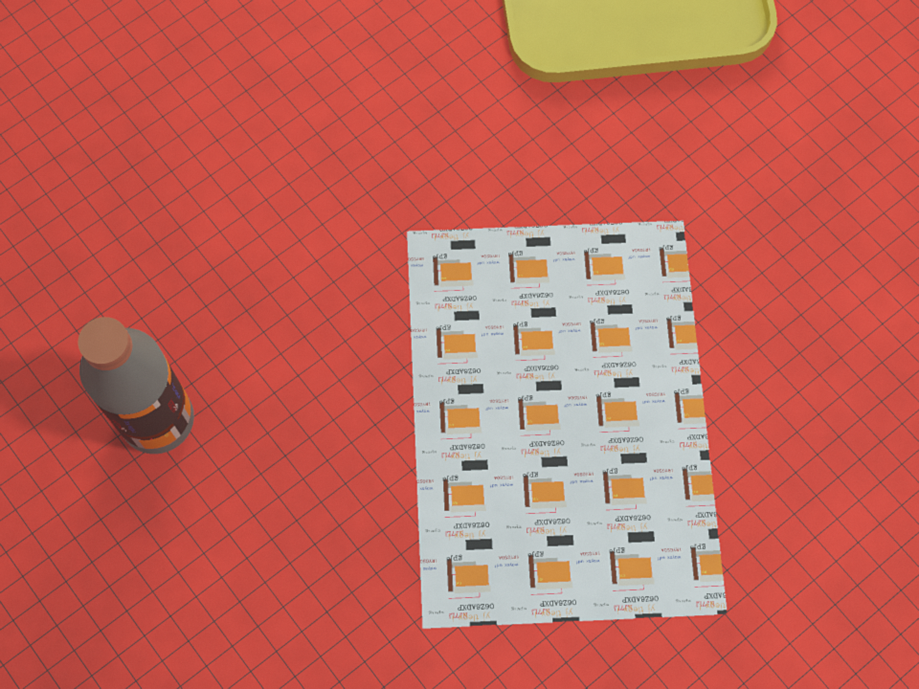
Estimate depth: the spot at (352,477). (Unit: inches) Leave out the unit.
38.5

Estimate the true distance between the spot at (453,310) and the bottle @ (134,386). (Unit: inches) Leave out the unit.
10.2

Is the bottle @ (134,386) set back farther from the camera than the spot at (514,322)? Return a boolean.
False

